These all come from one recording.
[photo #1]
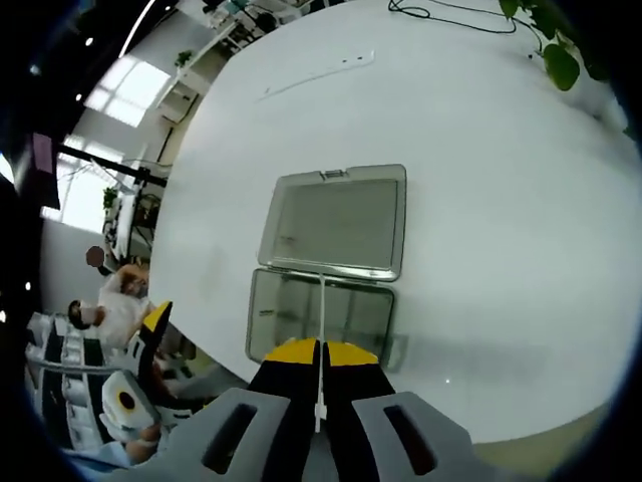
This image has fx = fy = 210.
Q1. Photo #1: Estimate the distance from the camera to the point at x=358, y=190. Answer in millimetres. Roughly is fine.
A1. 215 mm.

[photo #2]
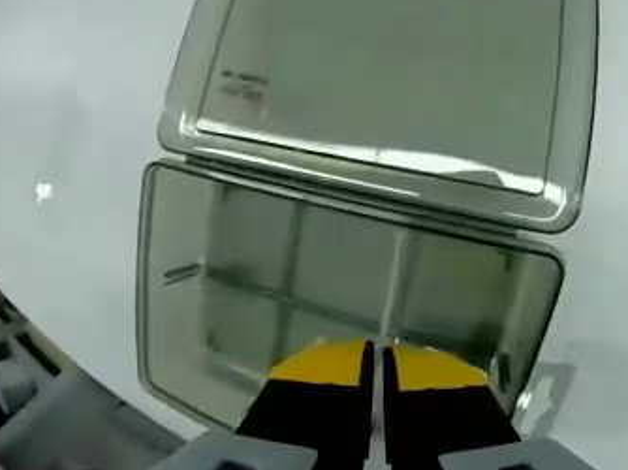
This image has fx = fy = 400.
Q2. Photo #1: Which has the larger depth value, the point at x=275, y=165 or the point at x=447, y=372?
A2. The point at x=275, y=165.

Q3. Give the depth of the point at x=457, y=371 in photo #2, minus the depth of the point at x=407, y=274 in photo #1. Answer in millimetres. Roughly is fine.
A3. -111 mm.

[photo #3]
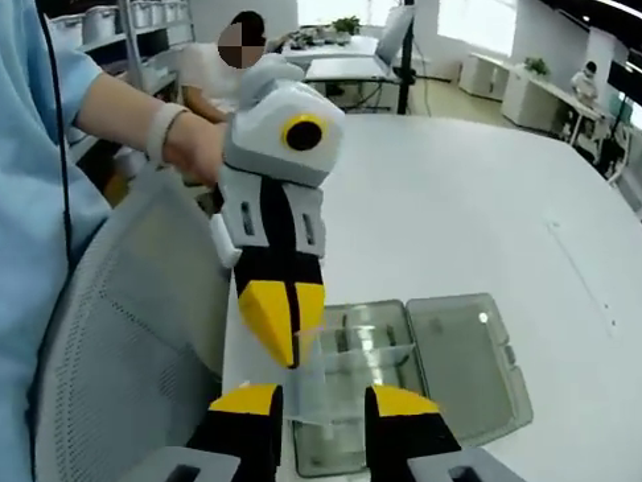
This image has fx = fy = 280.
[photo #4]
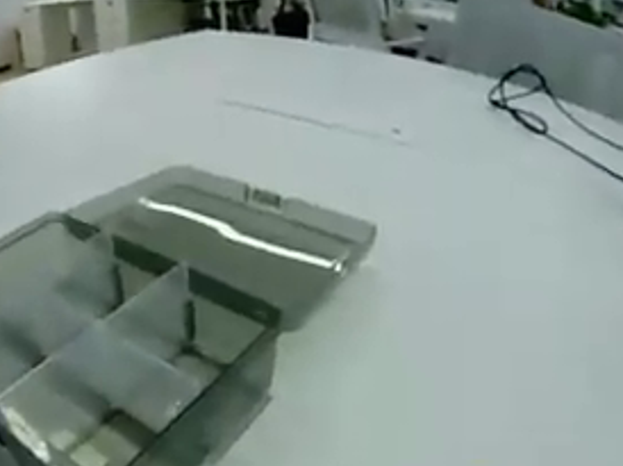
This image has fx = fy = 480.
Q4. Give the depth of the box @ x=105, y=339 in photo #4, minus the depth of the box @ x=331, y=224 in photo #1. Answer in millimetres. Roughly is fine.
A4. -45 mm.

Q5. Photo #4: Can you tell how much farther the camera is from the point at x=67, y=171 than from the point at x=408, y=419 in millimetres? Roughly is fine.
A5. 198 mm.

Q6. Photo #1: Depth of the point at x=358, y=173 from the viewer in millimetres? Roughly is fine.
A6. 214 mm.

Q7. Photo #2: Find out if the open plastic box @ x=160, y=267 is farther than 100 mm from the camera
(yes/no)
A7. Yes.

